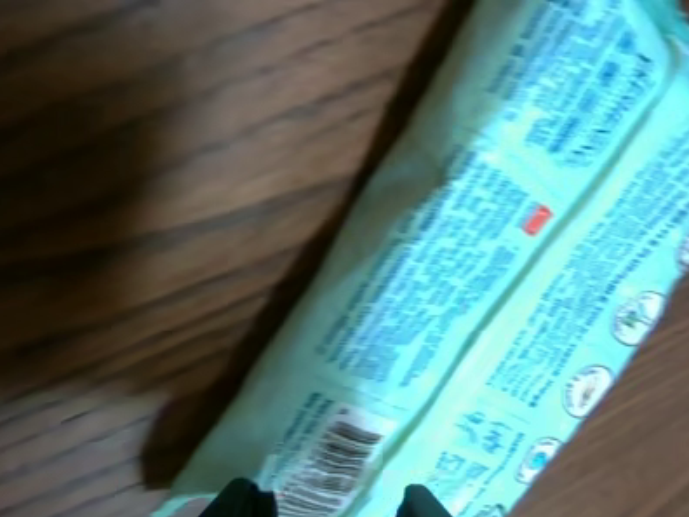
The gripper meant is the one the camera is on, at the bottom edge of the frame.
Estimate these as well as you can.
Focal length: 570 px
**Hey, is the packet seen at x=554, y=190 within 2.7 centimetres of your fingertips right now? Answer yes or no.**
no

